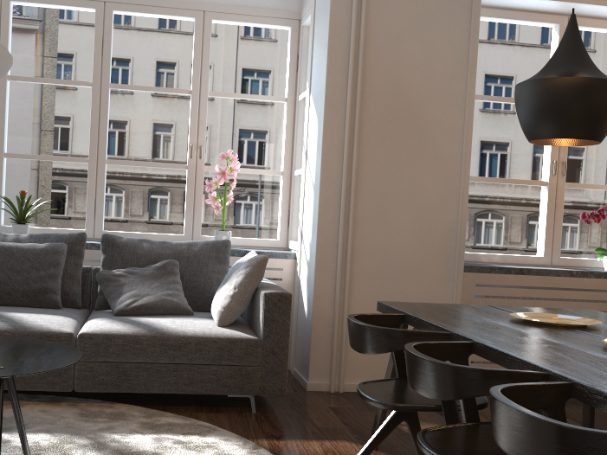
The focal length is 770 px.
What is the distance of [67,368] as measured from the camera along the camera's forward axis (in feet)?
12.5

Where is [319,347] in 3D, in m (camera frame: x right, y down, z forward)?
(0.10, 0.73, 4.66)

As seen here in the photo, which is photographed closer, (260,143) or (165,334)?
(165,334)

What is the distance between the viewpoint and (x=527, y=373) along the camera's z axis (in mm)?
2059

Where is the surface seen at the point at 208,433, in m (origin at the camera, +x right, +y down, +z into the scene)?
(-0.45, 0.97, 3.56)

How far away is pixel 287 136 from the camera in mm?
5554

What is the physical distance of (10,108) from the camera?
57.6 meters

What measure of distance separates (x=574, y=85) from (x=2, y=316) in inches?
118

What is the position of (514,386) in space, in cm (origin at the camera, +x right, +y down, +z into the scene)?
(51, 38, 187)

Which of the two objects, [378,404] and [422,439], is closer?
[422,439]

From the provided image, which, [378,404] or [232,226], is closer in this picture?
[378,404]

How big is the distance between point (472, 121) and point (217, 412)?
92.5 inches

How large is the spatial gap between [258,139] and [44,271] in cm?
5445

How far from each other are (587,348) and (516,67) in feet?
170

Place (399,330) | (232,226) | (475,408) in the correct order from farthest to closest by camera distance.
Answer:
(232,226) → (399,330) → (475,408)

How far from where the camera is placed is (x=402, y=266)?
187 inches

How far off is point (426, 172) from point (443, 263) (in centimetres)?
57

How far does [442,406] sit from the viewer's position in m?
2.74

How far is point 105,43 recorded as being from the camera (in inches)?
208

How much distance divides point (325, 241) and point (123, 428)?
1.71m

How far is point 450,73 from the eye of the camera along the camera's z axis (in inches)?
188

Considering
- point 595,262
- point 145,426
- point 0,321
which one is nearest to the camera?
point 145,426

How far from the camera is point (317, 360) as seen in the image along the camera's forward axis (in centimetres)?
466
